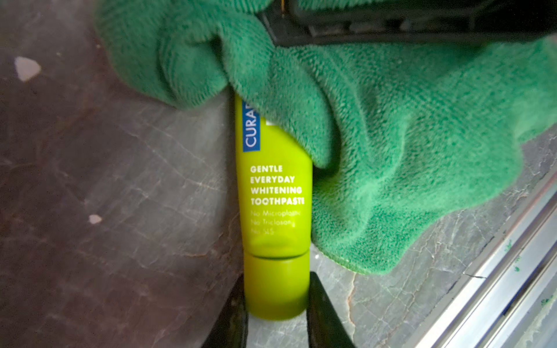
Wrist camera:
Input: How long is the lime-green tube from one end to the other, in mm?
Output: 73mm
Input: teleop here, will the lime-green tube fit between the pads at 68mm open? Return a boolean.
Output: true
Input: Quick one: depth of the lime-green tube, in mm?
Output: 78mm
